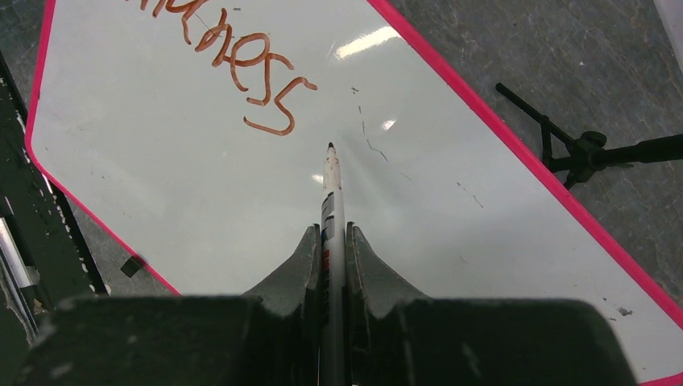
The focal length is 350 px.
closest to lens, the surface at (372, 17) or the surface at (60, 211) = the surface at (372, 17)
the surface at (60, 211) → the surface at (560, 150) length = 52.1 cm
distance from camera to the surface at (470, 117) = 16.8 cm
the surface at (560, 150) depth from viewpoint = 38.2 cm
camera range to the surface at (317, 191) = 21.7 cm
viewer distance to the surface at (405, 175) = 19.2 cm
